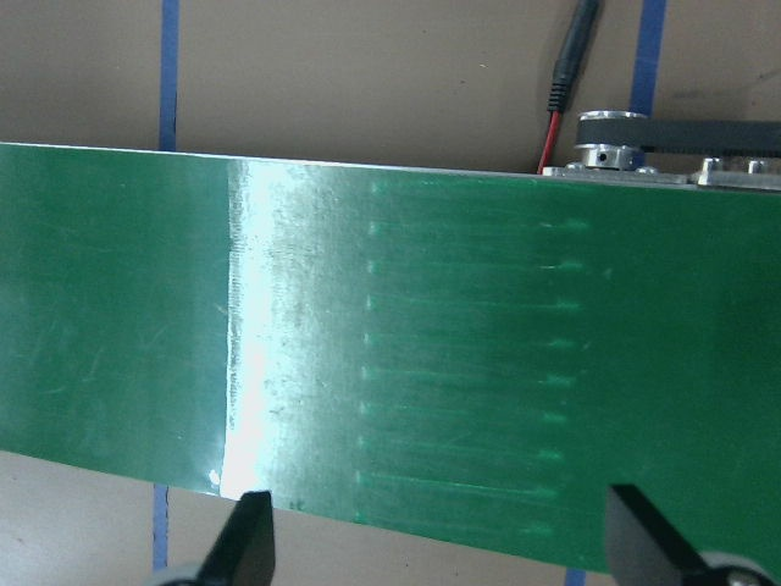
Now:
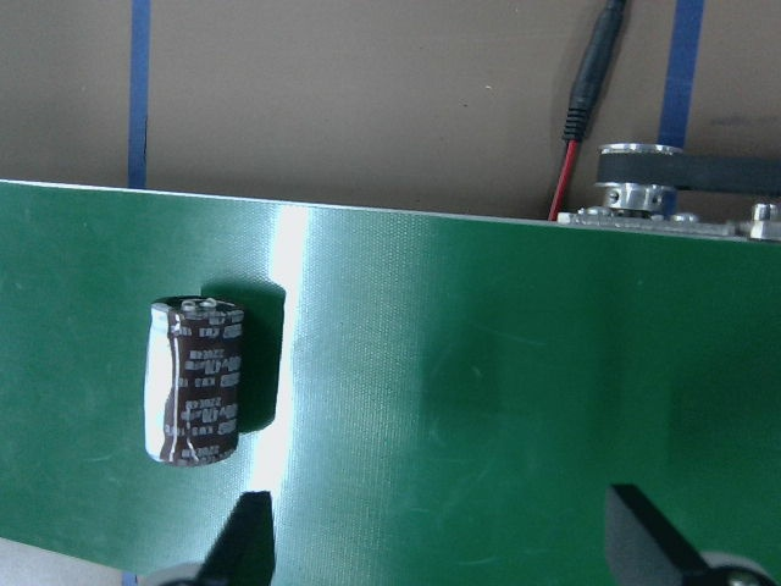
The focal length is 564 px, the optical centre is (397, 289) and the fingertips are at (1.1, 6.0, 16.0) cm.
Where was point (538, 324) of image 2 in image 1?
[522, 264]
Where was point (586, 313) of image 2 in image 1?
[564, 252]
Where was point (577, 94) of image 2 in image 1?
[560, 71]
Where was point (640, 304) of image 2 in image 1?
[609, 243]
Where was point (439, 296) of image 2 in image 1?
[433, 241]
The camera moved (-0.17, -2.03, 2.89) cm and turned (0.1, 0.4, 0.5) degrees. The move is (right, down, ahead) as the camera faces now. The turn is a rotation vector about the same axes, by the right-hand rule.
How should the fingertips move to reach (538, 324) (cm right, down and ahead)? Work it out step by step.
Match in image 1: (522, 264)
Lens distortion: small
Without the rotation = (522, 264) rotated by (-0.1, -0.4, -0.5) degrees = (518, 264)
Parallax in y = 264 − 324 = -60 px
Pixels from centre = 264 − 289 = -25 px
Depth = (focal length × move down − pixels from centre × move ahead) ÷ parallax = (564 × (-2.03) − (-25) × 2.89) ÷ (-60) = (-1144.92 − (-72.25)) ÷ (-60) = -1072.67 ÷ (-60) = 17.9 cm
Right of the camera = (x − centre x) × depth ÷ focal length = (538 − 397) × 17.9 ÷ 564 = 4.5 cm
Down from the camera = (y − centre y) × depth ÷ focal length = (324 − 289) × 17.9 ÷ 564 = 1.1 cm
From the fingertips = (right, down, depth) − fingertips = (4.5, 1.1, 17.9) − (1.1, 6.0, 16.0) = (3.4, -4.9, 1.9) cm
Would the fingertips close on that exact spot? no
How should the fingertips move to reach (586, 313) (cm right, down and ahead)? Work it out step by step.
Match in image 1: (564, 252)
Lens distortion: small
Without the rotation = (564, 252) rotated by (-0.1, -0.4, -0.5) degrees = (559, 252)
Parallax in y = 252 − 313 = -61 px
Pixels from centre = 252 − 289 = -37 px
Depth = (focal length × move down − pixels from centre × move ahead) ÷ parallax = (564 × (-2.03) − (-37) × 2.89) ÷ (-61) = (-1144.92 − (-106.93)) ÷ (-61) = -1037.99 ÷ (-61) = 17.0 cm
Right of the camera = (x − centre x) × depth ÷ focal length = (586 − 397) × 17.0 ÷ 564 = 5.7 cm
Down from the camera = (y − centre y) × depth ÷ focal length = (313 − 289) × 17.0 ÷ 564 = 0.7 cm
From the fingertips = (right, down, depth) − fingertips = (5.7, 0.7, 17.0) − (1.1, 6.0, 16.0) = (4.6, -5.3, 1.0) cm
Would the fingertips close on that exact spot? no
